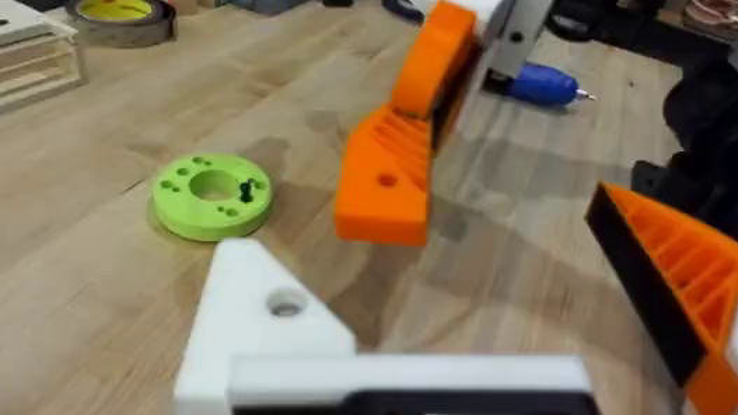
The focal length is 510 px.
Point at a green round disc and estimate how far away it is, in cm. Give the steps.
Location: (210, 209)
Endpoints: (153, 197), (270, 197)
Apparent size = 270 - 153 = 117 px
True size ≈ 8.5 cm
Depth = focal length · true size / apparent size = 510 · 8.5 / 117 = 37.1 cm
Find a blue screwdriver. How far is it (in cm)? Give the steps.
Location: (544, 87)
Endpoints: (546, 105), (558, 70)
Apparent size = √((558 - 546)² + (105 - 70)²) = 37 px
True size ≈ 4.3 cm
Depth = focal length · true size / apparent size = 510 · 4.3 / 37 = 59.3 cm
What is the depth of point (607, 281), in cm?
40.9
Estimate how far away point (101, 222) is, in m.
0.370
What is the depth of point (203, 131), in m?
0.480
